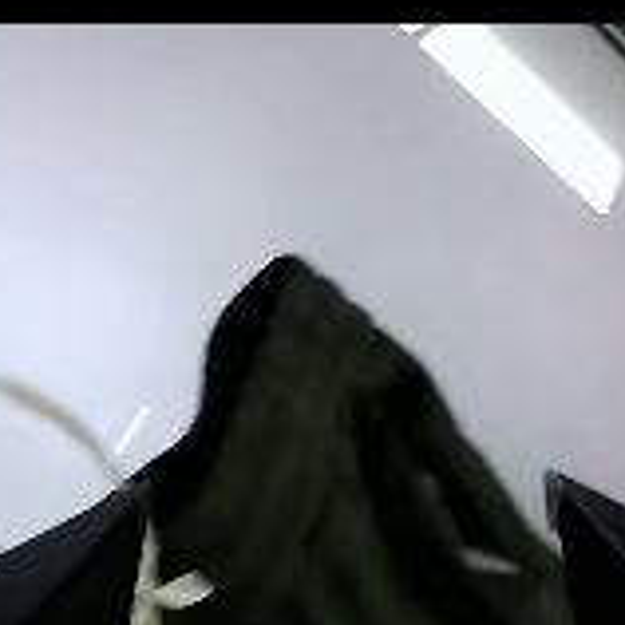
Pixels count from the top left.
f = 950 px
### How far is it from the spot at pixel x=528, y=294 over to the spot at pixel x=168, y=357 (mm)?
234 mm

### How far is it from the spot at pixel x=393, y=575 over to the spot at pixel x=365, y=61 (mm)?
283 mm

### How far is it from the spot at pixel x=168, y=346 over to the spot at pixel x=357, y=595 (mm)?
137 mm

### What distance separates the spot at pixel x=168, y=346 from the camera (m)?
0.424 m

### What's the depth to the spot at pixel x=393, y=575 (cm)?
41.6 cm

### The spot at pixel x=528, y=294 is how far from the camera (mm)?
555 mm

